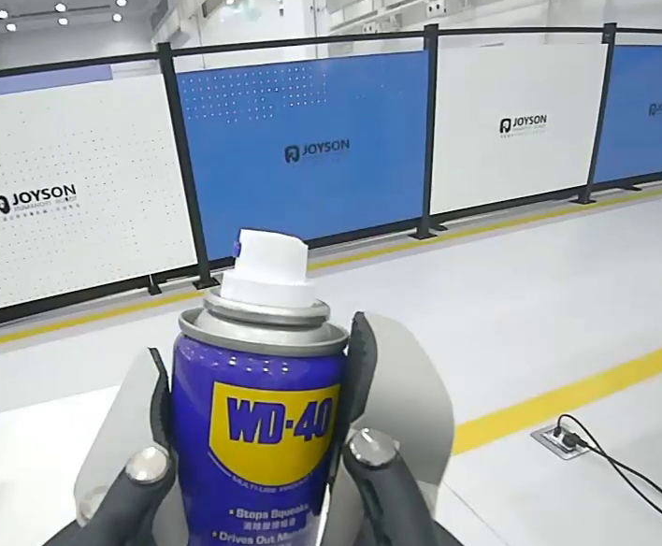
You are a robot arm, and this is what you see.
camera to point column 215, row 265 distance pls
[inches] It's roughly 99.5 inches from the lens.
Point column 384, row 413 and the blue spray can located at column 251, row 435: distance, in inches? Somewhere around 1.1 inches.
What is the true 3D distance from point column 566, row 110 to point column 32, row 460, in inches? They're about 139.4 inches apart.
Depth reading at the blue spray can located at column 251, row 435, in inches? The camera is 3.6 inches from the blue spray can located at column 251, row 435.
